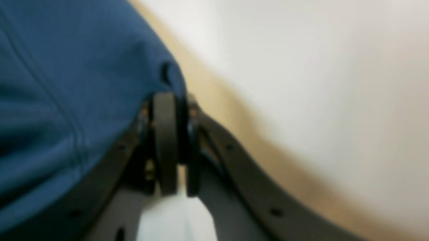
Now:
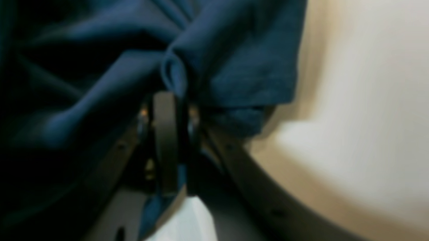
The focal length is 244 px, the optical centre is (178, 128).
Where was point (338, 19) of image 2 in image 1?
[352, 112]
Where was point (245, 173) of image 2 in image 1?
on the gripper
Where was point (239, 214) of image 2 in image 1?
on the gripper
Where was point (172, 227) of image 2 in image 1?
out of view
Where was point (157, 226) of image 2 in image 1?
out of view
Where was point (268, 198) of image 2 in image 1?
on the gripper
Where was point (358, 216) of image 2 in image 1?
out of view
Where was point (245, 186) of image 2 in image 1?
on the gripper
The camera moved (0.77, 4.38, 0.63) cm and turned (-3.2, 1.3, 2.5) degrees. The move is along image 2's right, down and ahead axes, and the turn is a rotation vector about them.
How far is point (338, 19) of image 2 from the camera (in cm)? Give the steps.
In image 1: (352, 112)
Lens distortion: small
With the camera's turn undone = (352, 112) rotated by (3.2, -1.3, -2.5) degrees = (344, 91)
Disparity in y = 91 - 19 = 72 px
Pixels from centre = 91 - 128 = -37 px
Depth = (focal length * move down - pixels from centre * move ahead) / disparity = (244 * 4.38 - (-37) * 0.63) / 72 = (1068.72 - (-23.31)) / 72 = 1092.03 / 72 = 15.2 cm
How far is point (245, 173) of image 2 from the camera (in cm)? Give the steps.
In image 1: it moves with the camera, so can't triangulate
Depth by eye ≈ 7.0 cm
